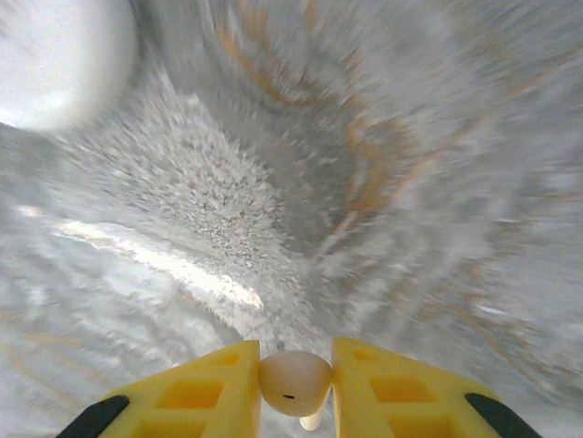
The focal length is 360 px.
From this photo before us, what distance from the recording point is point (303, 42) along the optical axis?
98mm

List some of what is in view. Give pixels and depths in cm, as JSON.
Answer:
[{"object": "earbud", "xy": [293, 381], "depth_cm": 8.2}]

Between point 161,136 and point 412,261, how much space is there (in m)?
0.090

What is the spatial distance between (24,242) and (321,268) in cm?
9.9

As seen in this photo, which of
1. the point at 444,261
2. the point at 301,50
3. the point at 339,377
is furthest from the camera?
the point at 444,261

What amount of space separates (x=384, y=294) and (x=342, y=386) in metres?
0.060

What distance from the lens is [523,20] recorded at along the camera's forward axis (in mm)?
96

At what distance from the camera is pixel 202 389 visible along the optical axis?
72 millimetres

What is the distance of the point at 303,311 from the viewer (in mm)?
129

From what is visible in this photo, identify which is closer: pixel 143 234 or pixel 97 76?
pixel 97 76

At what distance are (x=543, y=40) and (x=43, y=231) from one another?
0.161 metres

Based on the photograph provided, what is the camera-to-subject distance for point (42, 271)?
0.123 meters

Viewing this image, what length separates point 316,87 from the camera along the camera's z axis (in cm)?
10.2

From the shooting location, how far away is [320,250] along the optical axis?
0.395ft

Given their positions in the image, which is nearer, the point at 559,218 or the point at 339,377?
the point at 339,377

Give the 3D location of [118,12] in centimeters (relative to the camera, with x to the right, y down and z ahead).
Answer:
(-4.1, -4.9, 8.5)

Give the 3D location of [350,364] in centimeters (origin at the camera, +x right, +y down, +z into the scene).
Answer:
(1.2, 3.0, 7.5)

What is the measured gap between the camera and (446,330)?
132mm
